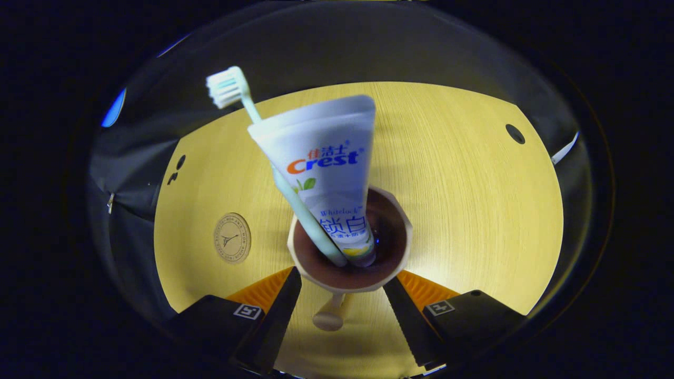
Question: What's the camera depth reading for the spot at column 432, row 104?
Answer: Around 22.5 centimetres

Question: the depth at the desk at column 474, row 210? It may not be in the frame, in which case answer "None".
Answer: Around 16.4 centimetres

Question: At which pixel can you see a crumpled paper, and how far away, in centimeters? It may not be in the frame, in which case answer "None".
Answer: None

